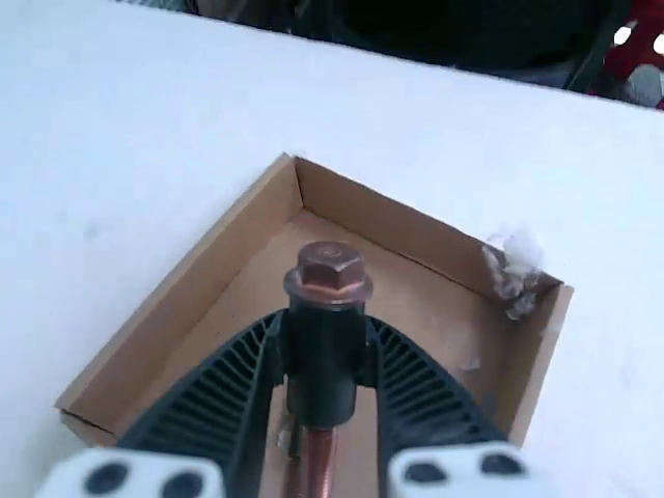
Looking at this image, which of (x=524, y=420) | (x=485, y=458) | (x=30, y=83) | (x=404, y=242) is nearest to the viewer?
(x=485, y=458)

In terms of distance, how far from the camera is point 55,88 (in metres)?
0.326

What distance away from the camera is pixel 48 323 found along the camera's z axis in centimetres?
23.4

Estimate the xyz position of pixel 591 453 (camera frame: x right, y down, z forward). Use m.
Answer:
(0.110, 0.091, 0.209)

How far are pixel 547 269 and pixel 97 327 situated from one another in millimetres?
238

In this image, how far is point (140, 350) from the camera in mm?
199

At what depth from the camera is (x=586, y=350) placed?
0.769 feet

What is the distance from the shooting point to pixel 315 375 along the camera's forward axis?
0.389 ft

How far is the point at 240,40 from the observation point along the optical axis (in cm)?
36.2

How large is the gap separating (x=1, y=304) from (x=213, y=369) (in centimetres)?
20.0

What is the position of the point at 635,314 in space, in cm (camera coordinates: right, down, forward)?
(15.2, 3.4, 24.6)

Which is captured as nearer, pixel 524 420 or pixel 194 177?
pixel 524 420

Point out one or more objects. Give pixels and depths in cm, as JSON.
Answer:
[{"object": "open cardboard box", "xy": [410, 233], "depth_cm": 23.7}]

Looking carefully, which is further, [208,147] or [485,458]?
[208,147]

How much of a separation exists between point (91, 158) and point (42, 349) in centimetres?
12.4

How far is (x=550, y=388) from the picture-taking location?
0.224 metres

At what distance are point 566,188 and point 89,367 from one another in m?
0.272

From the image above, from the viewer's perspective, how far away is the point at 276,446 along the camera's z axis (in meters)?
0.204
